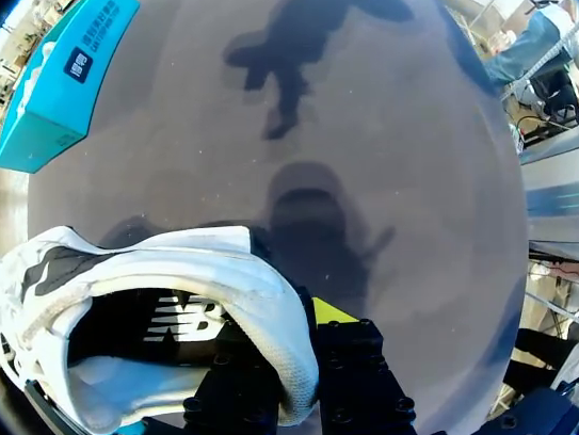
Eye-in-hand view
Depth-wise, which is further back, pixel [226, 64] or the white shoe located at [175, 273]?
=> pixel [226, 64]
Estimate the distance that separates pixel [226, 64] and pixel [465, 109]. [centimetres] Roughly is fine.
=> 31 cm
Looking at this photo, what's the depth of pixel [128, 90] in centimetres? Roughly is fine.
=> 23 cm
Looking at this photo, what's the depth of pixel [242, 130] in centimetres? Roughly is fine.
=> 21 cm
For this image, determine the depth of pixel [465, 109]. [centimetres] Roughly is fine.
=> 20 cm
